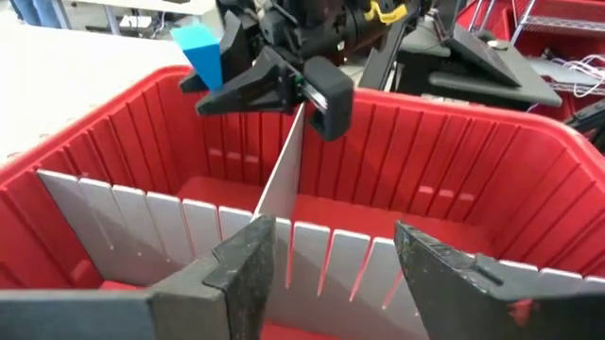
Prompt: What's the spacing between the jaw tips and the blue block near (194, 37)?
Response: Approx. 7.4in.

